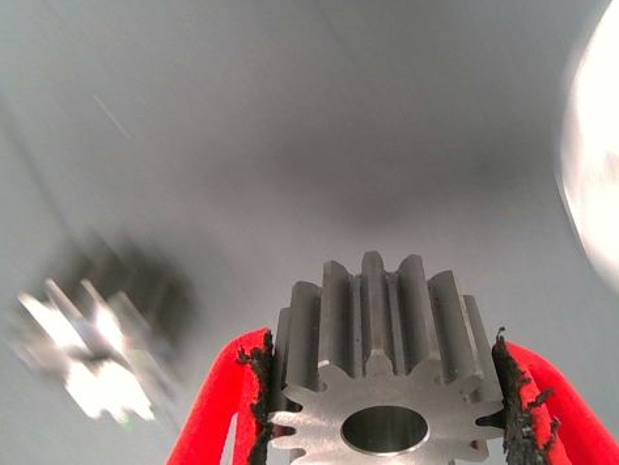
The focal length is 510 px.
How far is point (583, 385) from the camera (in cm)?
22.7
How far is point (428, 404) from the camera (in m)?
0.084
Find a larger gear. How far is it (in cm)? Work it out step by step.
Position in the image: (385, 390)
Edge pixels: (272, 370), (495, 370)
Size in pixels = 495 - 272 = 223 px
True size: about 3.8 cm
Distance = focal length * true size / size in pixels = 510 * 3.8 / 223 = 8.7 cm
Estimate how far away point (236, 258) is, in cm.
17.9
